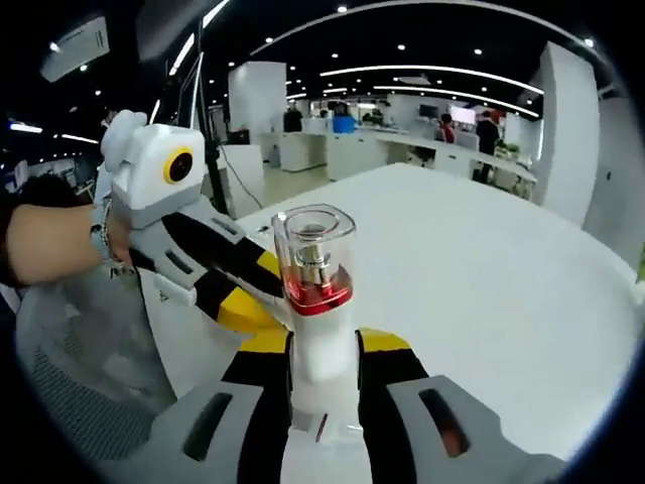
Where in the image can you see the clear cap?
(313, 237)

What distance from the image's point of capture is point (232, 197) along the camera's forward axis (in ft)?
6.29

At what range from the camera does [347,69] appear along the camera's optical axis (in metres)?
4.09

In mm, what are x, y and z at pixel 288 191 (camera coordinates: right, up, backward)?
(-472, 627, -2756)

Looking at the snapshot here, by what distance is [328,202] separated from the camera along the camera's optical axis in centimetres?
56.3

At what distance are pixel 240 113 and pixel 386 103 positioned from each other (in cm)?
345.4

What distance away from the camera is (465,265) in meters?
0.31

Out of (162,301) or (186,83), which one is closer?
(162,301)

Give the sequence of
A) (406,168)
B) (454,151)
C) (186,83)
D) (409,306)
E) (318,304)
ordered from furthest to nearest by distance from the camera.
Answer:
(454,151), (406,168), (186,83), (409,306), (318,304)

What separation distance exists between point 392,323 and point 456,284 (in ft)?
0.43

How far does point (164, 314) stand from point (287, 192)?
2.60 metres

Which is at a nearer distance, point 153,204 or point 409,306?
point 153,204

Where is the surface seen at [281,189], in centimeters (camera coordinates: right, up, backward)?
(-59.0, 68.2, -285.8)

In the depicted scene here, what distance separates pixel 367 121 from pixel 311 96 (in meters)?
1.77

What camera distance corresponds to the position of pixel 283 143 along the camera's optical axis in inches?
134.48

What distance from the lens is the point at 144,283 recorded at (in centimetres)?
28.7

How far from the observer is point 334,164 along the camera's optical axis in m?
2.92

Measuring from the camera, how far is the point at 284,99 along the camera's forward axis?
12.388ft
